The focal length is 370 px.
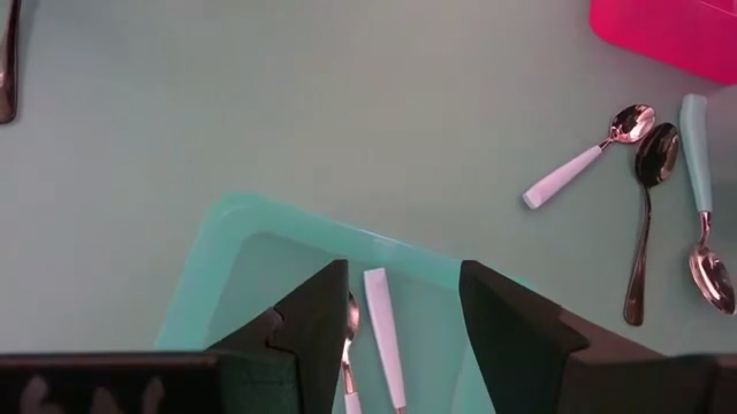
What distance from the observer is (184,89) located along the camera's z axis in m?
0.252

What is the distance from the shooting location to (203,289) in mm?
231

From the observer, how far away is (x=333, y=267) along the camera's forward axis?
97 millimetres

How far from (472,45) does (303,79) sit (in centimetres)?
14.6

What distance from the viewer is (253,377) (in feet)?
0.136

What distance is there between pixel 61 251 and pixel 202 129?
110 mm

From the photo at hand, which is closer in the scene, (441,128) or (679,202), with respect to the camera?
(441,128)

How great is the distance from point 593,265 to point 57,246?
1.214 ft

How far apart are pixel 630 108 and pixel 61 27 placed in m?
0.443

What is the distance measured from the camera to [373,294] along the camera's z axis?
24.8cm

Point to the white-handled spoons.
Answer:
(386,334)

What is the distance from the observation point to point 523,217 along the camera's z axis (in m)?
0.288

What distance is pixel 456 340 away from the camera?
0.847 feet

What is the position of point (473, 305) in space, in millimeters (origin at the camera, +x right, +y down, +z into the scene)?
(26, 24, 93)

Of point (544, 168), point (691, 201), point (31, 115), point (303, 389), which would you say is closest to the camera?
point (303, 389)

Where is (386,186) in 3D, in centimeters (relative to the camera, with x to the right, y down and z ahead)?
(1.0, -1.7, 26.9)

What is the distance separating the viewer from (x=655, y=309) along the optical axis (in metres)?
0.297

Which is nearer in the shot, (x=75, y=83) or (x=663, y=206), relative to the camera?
(x=75, y=83)
